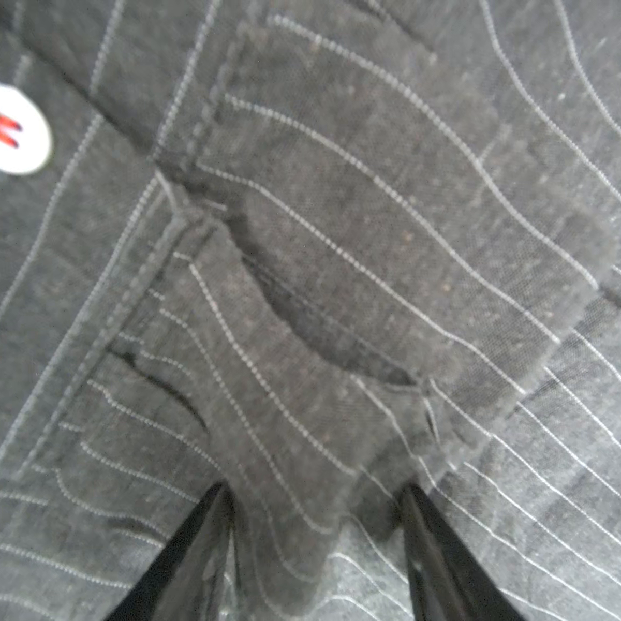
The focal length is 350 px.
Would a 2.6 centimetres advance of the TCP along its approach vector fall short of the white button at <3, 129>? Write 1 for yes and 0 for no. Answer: 0
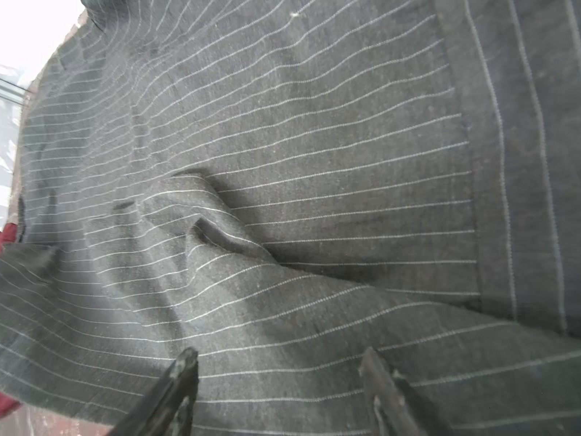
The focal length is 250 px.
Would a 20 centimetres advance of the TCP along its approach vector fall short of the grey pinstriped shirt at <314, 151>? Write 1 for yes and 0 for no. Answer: 0
